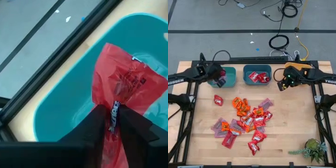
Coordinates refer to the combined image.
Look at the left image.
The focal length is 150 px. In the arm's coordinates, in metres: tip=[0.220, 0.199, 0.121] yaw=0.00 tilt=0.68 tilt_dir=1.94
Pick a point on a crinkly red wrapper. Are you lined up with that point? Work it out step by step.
Crinkly red wrapper: at (129, 84)
Going straight down, the gripper lands at: (113, 112)
Offset right in the picture ≈ 0.013 m
Offset up in the picture ≈ 0.018 m
Picture right, in the arm's axes = (cos(yaw), sin(yaw)) = (cos(0.00), sin(0.00)) = (1.000, 0.000)
Picture up, in the arm's axes = (-sin(yaw), cos(yaw)) = (0.000, 1.000)
Move = offset right × picture right + offset up × picture up = 0.013 × (1.000, 0.000) + 0.018 × (0.000, 1.000) = (0.013, 0.018) m
Goal = tip + move = (0.220, 0.199) + (0.013, 0.018) = (0.233, 0.217) m
Distance to move = √(0.013² + 0.018²) = 0.022 m
Lined up (within 0.02 m)? 0.022 ≥ 0.02, so no
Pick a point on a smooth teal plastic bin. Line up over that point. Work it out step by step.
Smooth teal plastic bin: at (66, 100)
Going straight down, the gripper lands at: (113, 112)
Offset right in the picture ≈ -0.086 m
Offset up in the picture ≈ 0.027 m
Picture right, in the arm's axes = (cos(yaw), sin(yaw)) = (cos(0.00), sin(0.00)) = (1.000, 0.000)
Picture up, in the arm's axes = (-sin(yaw), cos(yaw)) = (0.000, 1.000)
Move = offset right × picture right + offset up × picture up = -0.086 × (1.000, 0.000) + 0.027 × (0.000, 1.000) = (-0.086, 0.027) m
Goal = tip + move = (0.220, 0.199) + (-0.086, 0.027) = (0.134, 0.226) m
Distance to move = √((-0.086)² + 0.027²) = 0.090 m
Lined up to begin with (within 0.02 m)? 0.090 ≥ 0.02, so no
